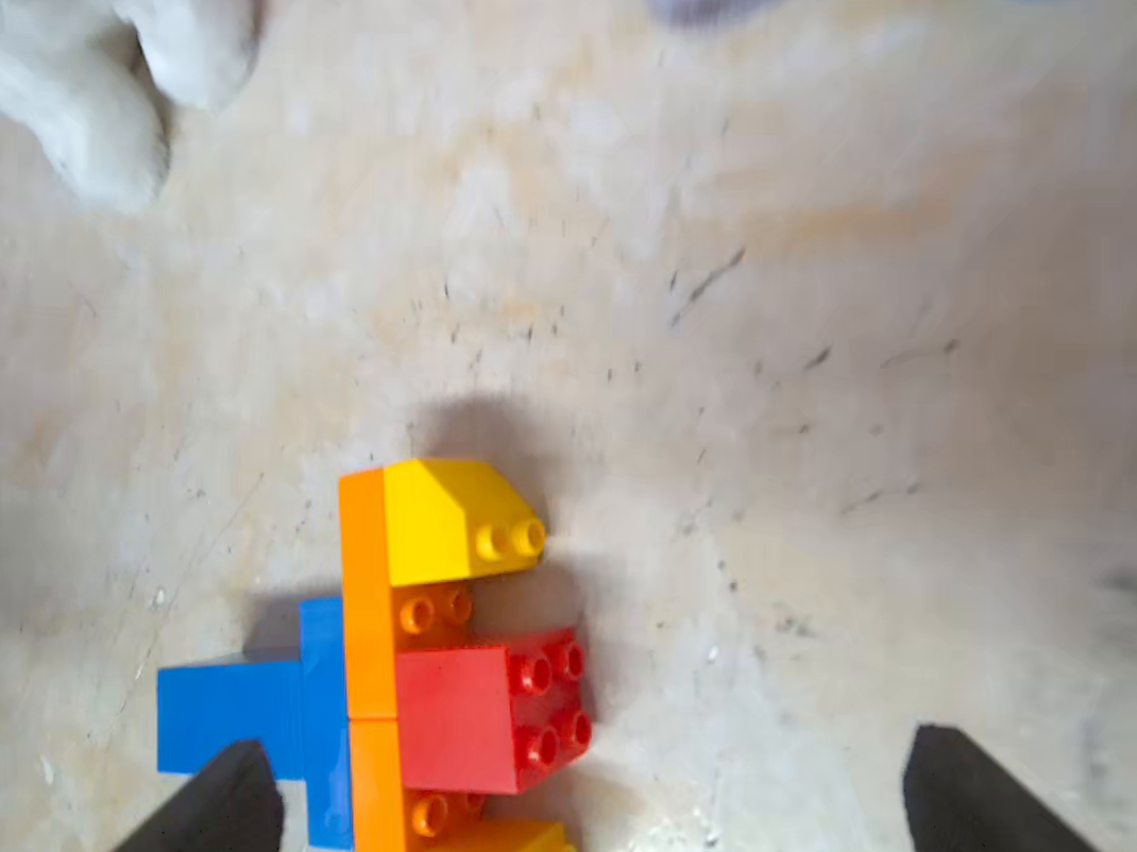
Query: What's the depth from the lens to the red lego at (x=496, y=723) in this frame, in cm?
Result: 18 centimeters
